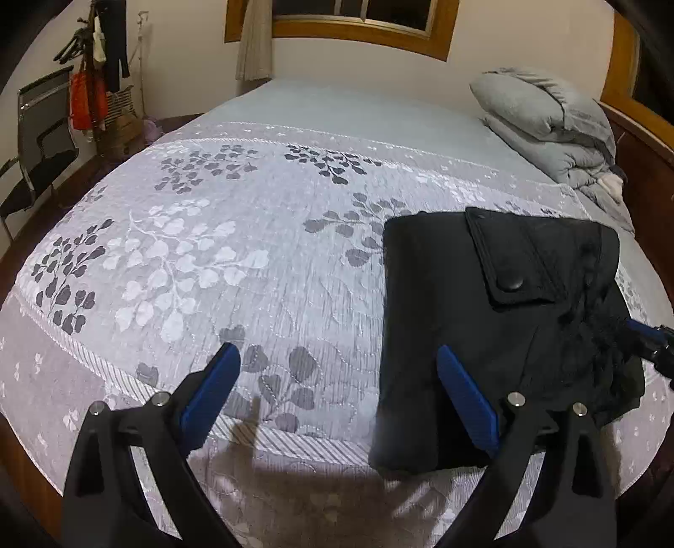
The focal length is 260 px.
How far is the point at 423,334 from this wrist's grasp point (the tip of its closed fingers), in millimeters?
46

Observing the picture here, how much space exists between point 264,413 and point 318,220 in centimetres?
21.7

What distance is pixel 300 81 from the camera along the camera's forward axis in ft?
3.670

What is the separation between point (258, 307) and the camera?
0.207 m

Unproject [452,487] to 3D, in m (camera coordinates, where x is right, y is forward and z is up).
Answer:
(0.082, 0.128, -0.151)

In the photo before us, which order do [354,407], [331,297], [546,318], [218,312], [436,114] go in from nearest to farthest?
[546,318], [354,407], [218,312], [331,297], [436,114]

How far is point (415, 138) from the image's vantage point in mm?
660

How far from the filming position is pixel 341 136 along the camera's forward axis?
0.571 metres

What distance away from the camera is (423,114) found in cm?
92.4

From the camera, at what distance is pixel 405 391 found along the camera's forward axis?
118mm

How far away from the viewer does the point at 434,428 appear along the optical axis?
0.100 m

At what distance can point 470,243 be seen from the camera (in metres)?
0.166

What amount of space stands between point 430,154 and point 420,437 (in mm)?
649

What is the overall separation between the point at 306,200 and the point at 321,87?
43.02 inches

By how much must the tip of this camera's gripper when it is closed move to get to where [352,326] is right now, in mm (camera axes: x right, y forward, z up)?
(11, 77, -4)

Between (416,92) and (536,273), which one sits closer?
(536,273)

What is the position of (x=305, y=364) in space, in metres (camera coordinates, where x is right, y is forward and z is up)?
(-0.024, 0.181, -0.063)

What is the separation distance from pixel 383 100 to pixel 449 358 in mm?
1257

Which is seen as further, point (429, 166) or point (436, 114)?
point (436, 114)

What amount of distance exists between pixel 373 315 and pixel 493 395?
0.151 metres

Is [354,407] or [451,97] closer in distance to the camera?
[354,407]

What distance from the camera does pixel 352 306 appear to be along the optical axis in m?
0.222

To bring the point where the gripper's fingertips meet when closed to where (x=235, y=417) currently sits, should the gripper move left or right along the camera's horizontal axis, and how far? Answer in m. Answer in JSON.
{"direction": "left", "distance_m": 0.069}

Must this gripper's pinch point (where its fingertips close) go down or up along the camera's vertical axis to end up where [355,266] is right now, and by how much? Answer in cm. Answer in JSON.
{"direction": "up", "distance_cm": 4.6}

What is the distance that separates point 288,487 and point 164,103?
2.705 m

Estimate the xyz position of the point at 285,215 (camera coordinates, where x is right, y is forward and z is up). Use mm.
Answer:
(-63, 299, 74)

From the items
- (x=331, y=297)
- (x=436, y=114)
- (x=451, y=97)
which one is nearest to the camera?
(x=331, y=297)
